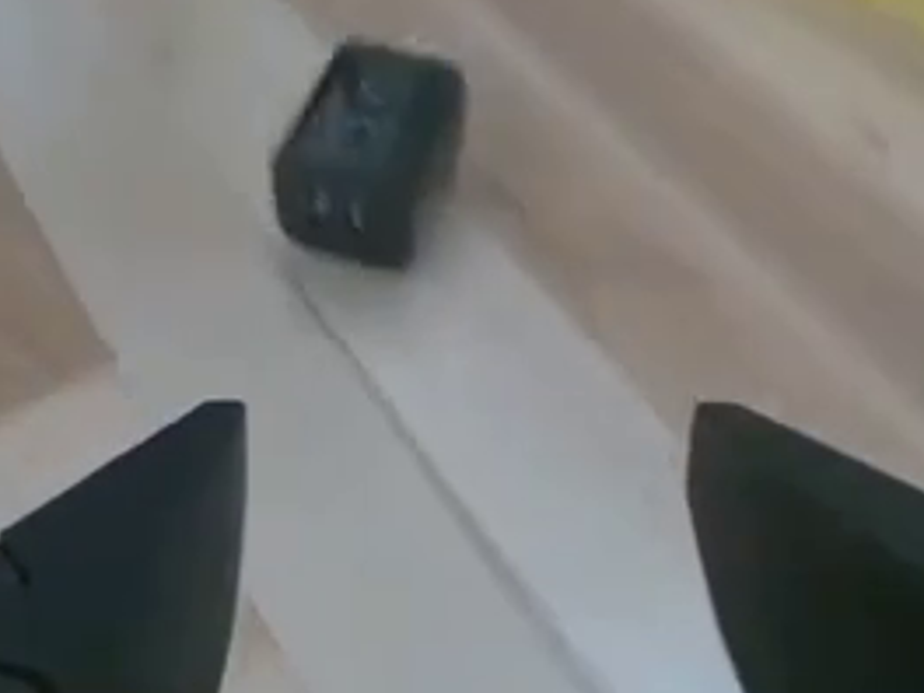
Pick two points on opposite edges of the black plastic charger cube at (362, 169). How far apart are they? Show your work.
Actual size ≈ 4.7 cm
Edges: (338, 253), (398, 52)
Apparent size = √((398 - 338)² + (253 - 52)²) = 210 px
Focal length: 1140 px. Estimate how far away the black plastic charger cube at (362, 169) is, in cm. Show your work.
Distance from the camera = focal length × actual size / apparent size = 1140 × 4.7 / 210 = 25.5 cm
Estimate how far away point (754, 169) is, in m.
0.270
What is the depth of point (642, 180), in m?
0.270
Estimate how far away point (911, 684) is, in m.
0.071
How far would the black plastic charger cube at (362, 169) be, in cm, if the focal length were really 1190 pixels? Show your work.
Distance from the camera = focal length × actual size / apparent size = 1190 × 4.7 / 210 = 26.6 cm
